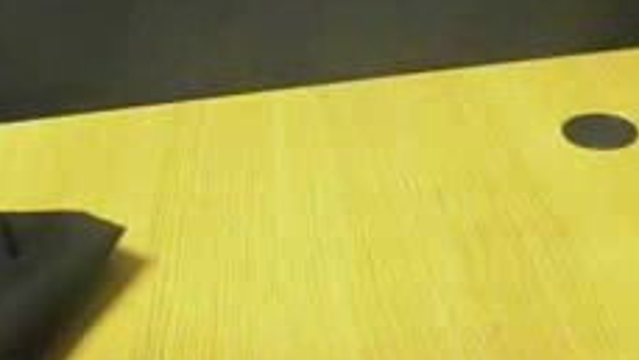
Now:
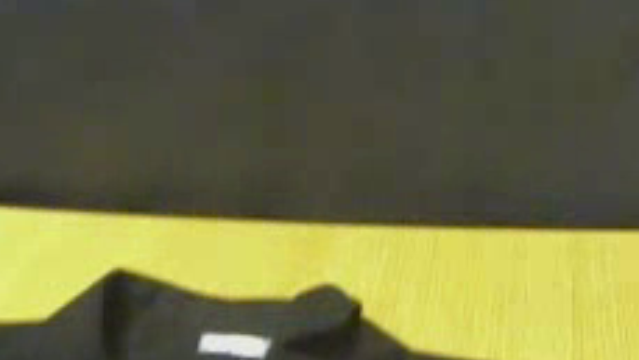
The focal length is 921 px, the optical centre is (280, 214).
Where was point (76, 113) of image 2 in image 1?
out of view
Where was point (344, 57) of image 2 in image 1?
out of view
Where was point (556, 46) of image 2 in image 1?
out of view
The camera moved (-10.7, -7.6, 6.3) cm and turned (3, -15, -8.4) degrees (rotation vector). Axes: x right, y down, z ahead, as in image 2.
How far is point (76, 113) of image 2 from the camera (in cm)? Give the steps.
Same point in image 1: out of view, so can't triangulate
Depth by eye: about 82.6 cm
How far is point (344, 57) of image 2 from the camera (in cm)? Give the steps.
Same point in image 1: out of view, so can't triangulate
Depth by eye: about 73.1 cm
